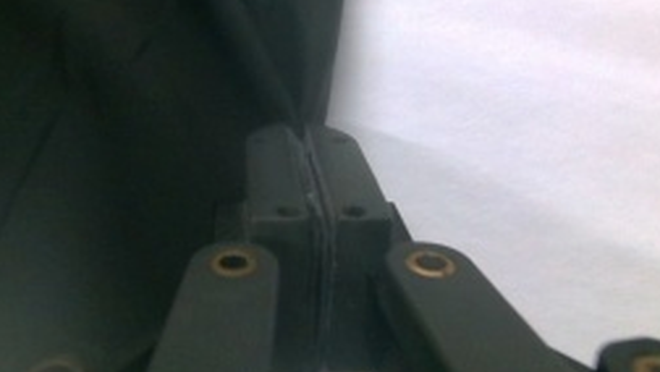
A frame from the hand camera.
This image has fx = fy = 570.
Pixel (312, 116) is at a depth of 125 millimeters.
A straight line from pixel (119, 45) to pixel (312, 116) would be 63 millimeters long.
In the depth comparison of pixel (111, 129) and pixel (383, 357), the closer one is pixel (383, 357).
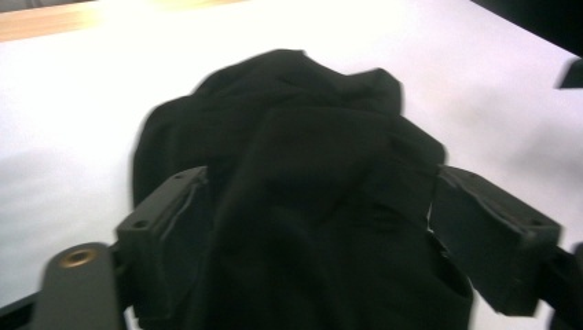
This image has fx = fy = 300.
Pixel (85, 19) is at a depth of 333 millimeters.
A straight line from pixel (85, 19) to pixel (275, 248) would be 348 millimeters long.
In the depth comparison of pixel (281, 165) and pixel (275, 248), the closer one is pixel (275, 248).
